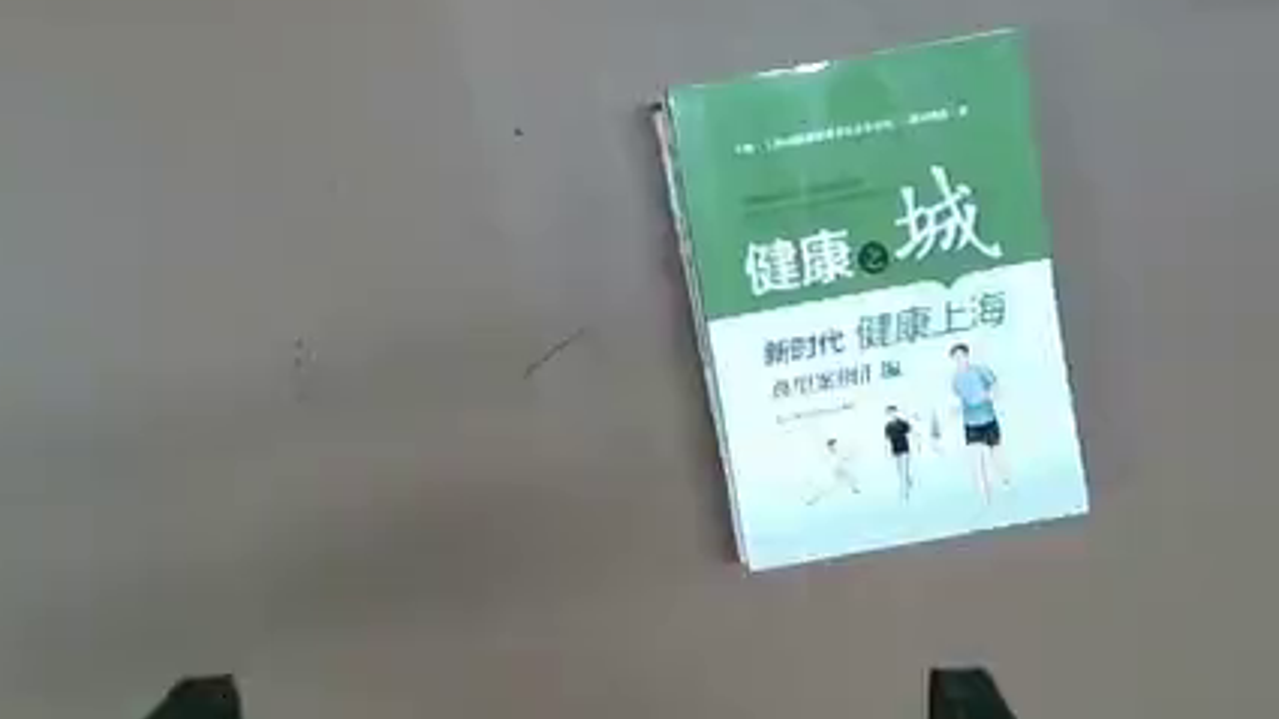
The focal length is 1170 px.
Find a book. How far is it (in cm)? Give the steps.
Position in the image: (853, 197)
Endpoints: (835, 62), (916, 540)
Apparent size = √((916 − 835)² + (540 − 62)²) = 485 px
Physical size ≈ 23.7 cm
Distance from the camera = focal length × physical size ÷ apparent size = 1170 × 23.7 ÷ 485 = 57.2 cm
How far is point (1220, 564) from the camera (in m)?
0.63
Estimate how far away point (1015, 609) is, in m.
0.62
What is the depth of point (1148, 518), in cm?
62.3
